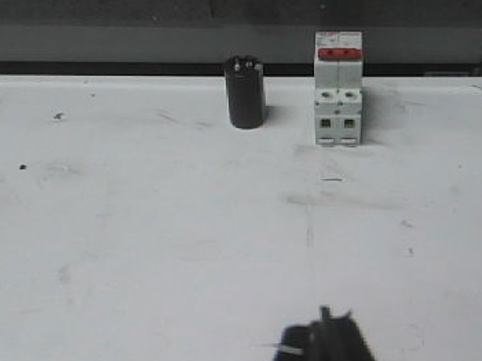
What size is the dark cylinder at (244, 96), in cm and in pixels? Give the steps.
Actual span ≈ 5.7 cm
Edge pixels: (242, 56), (247, 129)
Apparent span = √((247 − 242)² + (129 − 56)²) = 73 px
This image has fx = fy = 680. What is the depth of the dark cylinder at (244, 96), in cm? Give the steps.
Distance from the camera = focal length × actual span ÷ apparent span = 680 × 5.7 ÷ 73 = 53.1 cm
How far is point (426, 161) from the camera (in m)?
0.505
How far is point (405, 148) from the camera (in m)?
0.517
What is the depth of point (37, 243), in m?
0.454
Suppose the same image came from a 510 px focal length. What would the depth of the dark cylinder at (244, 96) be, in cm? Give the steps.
Distance from the camera = focal length × actual span ÷ apparent span = 510 × 5.7 ÷ 73 = 39.8 cm
